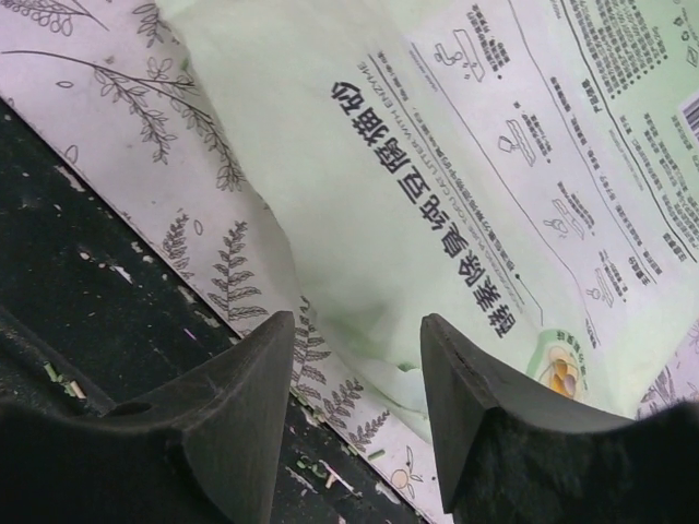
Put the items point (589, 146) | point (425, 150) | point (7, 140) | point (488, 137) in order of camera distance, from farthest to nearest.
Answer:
point (589, 146)
point (488, 137)
point (425, 150)
point (7, 140)

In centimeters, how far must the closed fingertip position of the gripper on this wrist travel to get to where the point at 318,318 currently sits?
1.5

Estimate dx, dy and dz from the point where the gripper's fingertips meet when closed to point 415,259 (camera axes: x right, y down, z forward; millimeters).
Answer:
(21, -21, 21)

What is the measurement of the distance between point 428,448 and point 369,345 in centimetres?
7.1

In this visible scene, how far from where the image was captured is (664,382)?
0.28 metres

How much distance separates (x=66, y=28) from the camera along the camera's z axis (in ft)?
0.48

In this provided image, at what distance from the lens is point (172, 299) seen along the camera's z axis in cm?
15.7

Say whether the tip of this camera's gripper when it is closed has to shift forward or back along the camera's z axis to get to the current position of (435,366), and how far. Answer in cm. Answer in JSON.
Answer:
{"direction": "back", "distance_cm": 2.7}

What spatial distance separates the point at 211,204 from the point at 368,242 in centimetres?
5.6

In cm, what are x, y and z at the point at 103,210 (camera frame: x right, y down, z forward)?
(-7.7, -1.6, 14.9)

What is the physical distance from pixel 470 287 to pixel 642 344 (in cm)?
13.3

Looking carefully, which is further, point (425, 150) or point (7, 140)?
point (425, 150)

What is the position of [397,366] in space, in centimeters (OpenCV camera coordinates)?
(1.7, 3.7, 16.6)

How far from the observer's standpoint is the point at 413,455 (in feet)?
0.65

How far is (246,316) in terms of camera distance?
0.551 ft

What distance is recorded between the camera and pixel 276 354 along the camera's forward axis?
12.2 cm

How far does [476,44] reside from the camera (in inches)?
8.10

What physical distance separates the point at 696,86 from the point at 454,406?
0.808ft

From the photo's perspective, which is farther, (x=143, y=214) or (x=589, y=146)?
(x=589, y=146)

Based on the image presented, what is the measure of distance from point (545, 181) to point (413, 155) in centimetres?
8.5

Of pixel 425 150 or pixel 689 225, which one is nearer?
pixel 425 150

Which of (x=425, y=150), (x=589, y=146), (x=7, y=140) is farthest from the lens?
(x=589, y=146)

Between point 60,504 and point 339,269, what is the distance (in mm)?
118

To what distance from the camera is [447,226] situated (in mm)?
177

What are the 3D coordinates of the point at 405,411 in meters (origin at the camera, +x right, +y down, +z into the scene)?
(0.020, 0.053, 0.166)

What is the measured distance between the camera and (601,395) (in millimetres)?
232

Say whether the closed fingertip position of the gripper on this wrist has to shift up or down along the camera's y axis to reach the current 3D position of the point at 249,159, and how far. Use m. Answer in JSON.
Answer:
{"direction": "up", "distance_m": 0.051}
